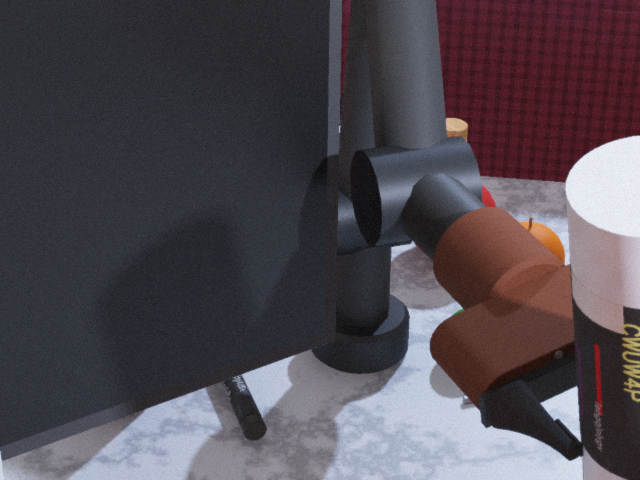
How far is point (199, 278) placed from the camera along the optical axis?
3.215 feet

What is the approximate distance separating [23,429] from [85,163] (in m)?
0.173

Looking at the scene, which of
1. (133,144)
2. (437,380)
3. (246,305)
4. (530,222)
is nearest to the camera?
(133,144)

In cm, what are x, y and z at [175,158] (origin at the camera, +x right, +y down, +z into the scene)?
(-8.4, -4.7, 92.9)

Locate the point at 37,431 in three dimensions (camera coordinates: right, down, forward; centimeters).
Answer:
(-16.9, 11.5, 96.3)

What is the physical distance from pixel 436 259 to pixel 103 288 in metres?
0.196

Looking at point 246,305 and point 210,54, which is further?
point 246,305

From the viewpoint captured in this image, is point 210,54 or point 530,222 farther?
point 530,222

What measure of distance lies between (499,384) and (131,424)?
1.415ft

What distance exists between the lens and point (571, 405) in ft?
3.963

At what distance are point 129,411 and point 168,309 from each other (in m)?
0.072

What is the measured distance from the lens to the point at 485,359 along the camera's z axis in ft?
2.725

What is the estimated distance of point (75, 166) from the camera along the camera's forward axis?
893 mm

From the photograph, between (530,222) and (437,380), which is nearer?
(437,380)

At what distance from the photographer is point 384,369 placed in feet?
4.079

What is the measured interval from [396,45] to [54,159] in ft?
0.765

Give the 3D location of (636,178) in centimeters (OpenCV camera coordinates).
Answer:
(14.0, -2.7, 71.1)

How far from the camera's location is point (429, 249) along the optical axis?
0.932m

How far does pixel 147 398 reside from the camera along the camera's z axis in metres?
1.001

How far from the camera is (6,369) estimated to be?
92.9 centimetres

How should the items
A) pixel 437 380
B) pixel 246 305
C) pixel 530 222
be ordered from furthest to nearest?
pixel 530 222, pixel 437 380, pixel 246 305

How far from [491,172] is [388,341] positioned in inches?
23.94

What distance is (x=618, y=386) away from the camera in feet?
2.418
